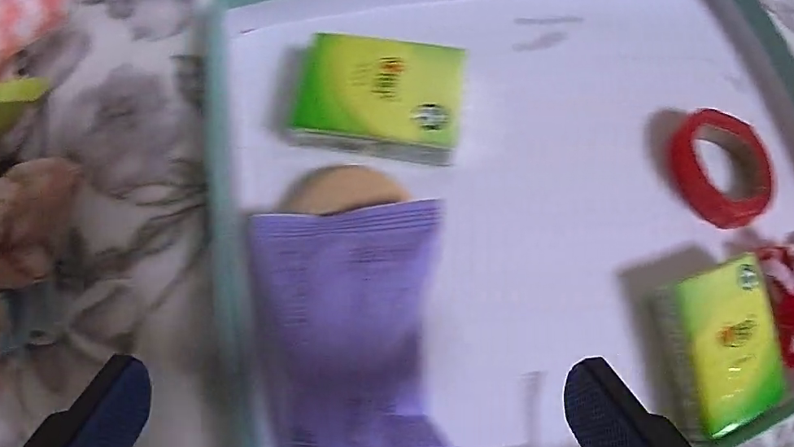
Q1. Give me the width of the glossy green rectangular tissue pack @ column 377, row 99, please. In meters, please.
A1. I'd say 0.062 meters.

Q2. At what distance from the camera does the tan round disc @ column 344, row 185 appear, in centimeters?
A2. Estimated at 17.8 centimeters.

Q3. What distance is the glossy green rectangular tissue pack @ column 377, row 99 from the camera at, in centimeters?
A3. It's about 18.1 centimeters away.

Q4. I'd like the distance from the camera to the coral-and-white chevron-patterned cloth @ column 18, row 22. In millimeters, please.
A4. Roughly 152 millimeters.

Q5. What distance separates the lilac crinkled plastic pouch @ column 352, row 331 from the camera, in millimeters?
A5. About 141 millimeters.

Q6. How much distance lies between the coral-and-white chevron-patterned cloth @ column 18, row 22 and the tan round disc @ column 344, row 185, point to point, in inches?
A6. Somewhere around 5.7 inches.

